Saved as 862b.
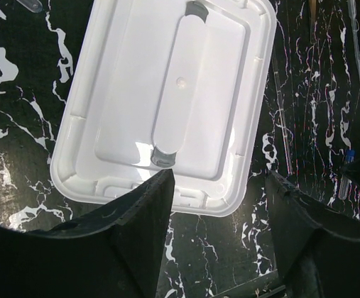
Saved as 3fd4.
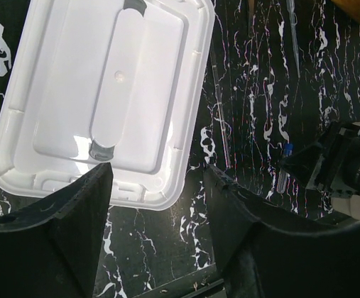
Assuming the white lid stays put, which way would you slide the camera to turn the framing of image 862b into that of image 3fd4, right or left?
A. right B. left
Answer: A.
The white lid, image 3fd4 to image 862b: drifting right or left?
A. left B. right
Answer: B.
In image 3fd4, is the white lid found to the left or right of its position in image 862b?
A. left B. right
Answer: A.
